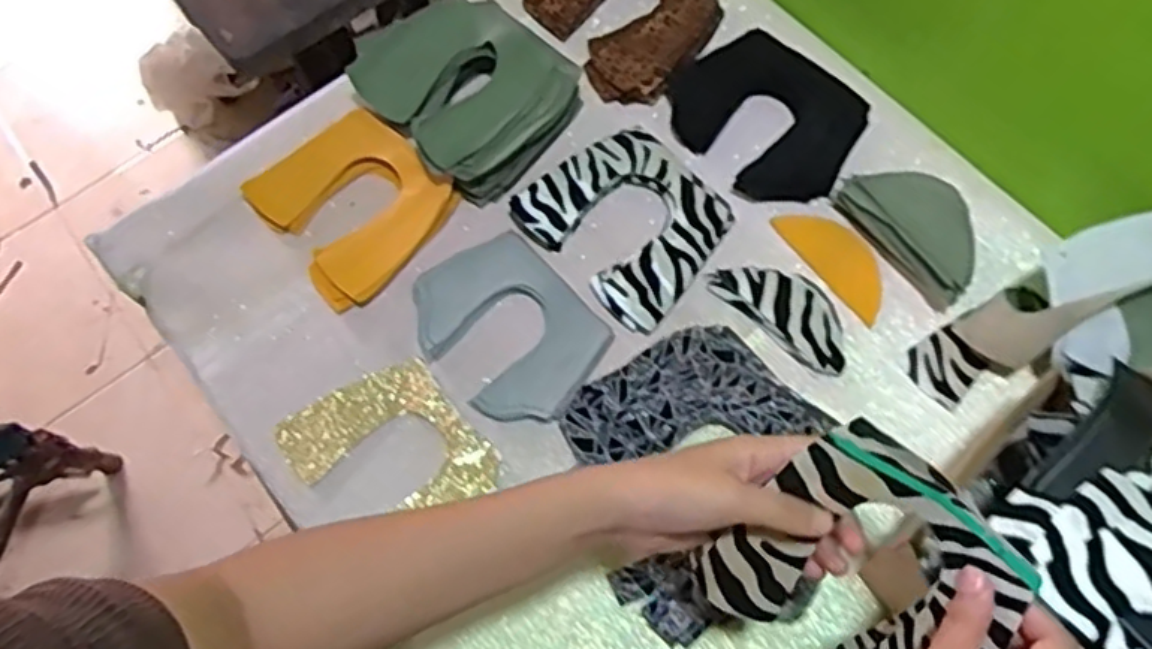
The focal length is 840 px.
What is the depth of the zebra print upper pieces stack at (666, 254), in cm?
68.1
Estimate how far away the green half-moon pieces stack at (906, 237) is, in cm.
66.1
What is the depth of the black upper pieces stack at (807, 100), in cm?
71.6
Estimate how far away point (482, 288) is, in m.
0.65
